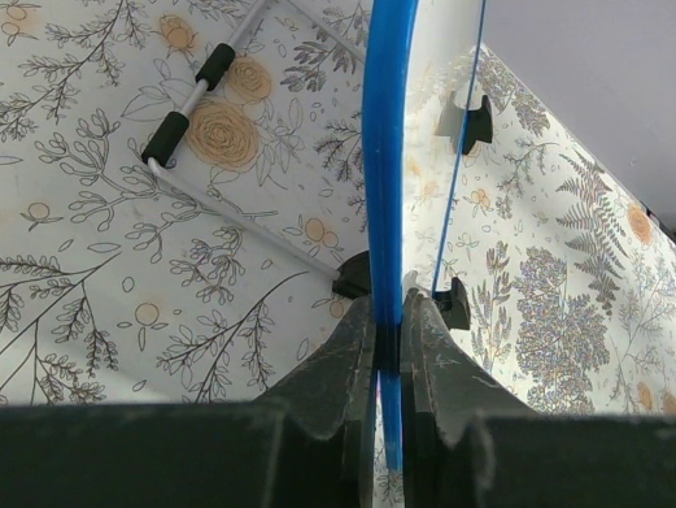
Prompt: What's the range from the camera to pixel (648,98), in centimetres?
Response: 50 cm

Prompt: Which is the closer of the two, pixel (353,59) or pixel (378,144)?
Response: pixel (378,144)

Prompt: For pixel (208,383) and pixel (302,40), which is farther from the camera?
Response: pixel (302,40)

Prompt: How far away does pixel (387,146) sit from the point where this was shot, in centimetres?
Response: 8 cm

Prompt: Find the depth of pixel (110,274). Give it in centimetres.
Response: 23 cm

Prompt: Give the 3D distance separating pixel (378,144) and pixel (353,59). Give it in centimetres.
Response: 29 cm

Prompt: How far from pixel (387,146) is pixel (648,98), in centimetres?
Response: 52 cm

